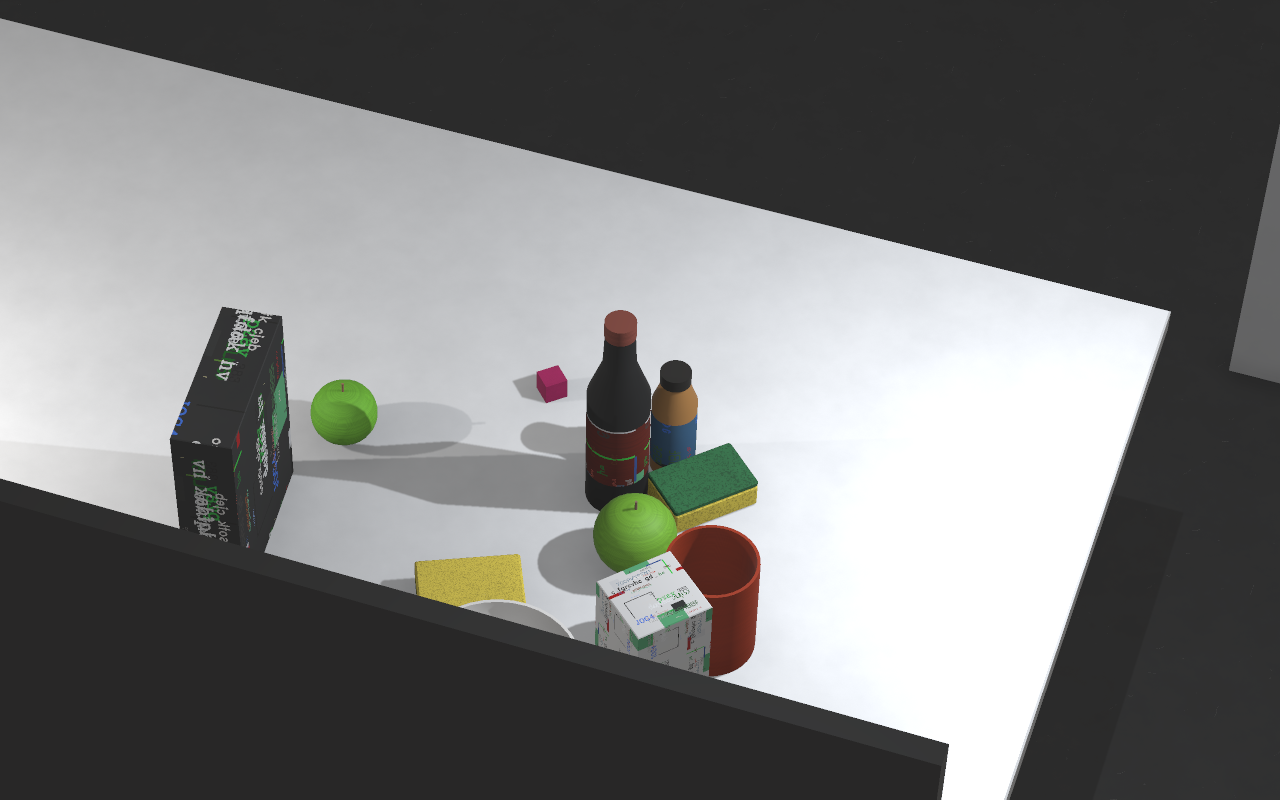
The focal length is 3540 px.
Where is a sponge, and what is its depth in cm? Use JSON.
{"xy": [704, 486], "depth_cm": 334.3}
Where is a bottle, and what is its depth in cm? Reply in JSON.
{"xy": [673, 416], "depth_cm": 332.7}
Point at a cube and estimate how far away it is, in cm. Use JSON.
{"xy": [552, 384], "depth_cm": 344.2}
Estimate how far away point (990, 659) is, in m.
3.247
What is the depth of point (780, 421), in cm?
344.6
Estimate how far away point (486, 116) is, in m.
5.141
